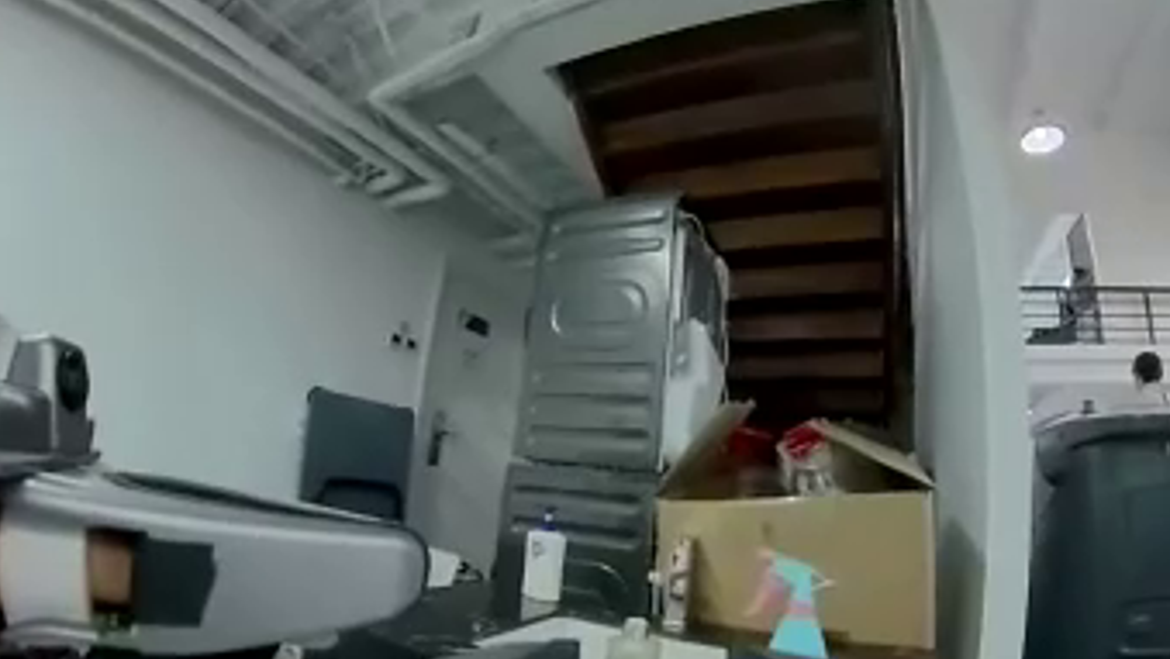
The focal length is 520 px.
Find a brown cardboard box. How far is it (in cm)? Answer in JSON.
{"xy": [871, 539], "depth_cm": 86.5}
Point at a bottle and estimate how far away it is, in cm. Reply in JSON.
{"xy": [543, 550], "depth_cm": 105.9}
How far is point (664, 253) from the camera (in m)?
1.469
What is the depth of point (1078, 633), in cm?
94.9
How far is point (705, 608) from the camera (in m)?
0.986
